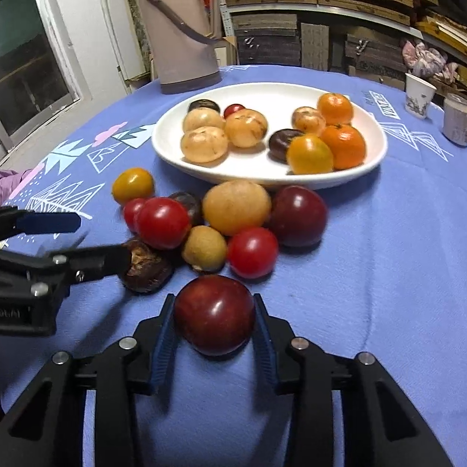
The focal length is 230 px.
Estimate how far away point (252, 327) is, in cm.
10.9
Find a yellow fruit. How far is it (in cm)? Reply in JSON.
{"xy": [309, 154], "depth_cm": 15.0}
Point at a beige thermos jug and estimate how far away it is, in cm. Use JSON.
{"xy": [192, 69], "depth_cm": 40.7}
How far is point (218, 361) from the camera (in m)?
0.113
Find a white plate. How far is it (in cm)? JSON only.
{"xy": [275, 99], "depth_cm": 28.2}
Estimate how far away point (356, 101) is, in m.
0.306
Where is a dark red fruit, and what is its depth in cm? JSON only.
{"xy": [215, 313], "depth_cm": 9.9}
